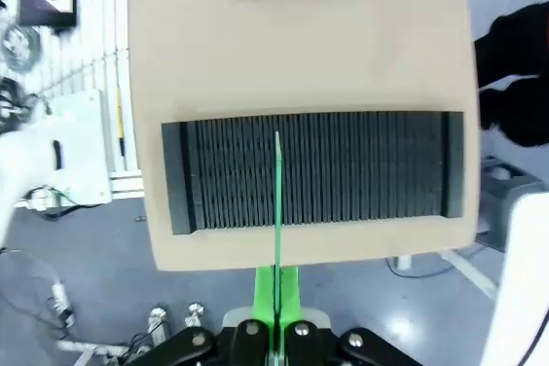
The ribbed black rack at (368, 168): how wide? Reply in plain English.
The ribbed black rack at (368, 168): about 17.7 cm.
